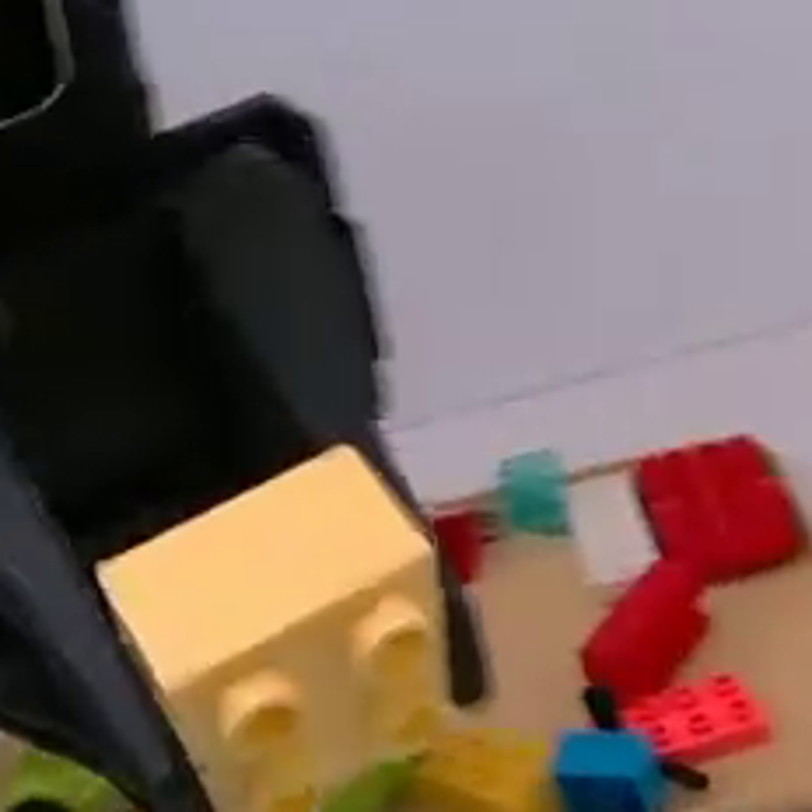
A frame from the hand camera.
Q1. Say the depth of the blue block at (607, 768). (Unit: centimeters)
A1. Roughly 46.7 centimeters.

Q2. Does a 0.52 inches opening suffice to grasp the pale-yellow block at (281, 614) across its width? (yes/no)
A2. No

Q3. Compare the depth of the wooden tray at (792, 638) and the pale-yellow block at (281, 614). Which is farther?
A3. My answer is the wooden tray.

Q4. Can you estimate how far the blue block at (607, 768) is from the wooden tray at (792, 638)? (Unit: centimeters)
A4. About 12.3 centimeters apart.

